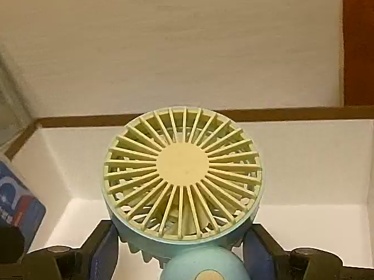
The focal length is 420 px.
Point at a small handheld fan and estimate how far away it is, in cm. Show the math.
Location: (182, 175)
Edge pixels: (117, 230), (249, 226)
Apparent span = sqrt((249 - 117)^2 + (230 - 226)^2) = 132 px
Real span ≈ 4.2 cm
Distance from the camera = focal length * real span / apparent span = 420 * 4.2 / 132 = 13.4 cm
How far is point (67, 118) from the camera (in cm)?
41.9
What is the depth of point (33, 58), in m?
0.581
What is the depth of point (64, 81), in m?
0.593
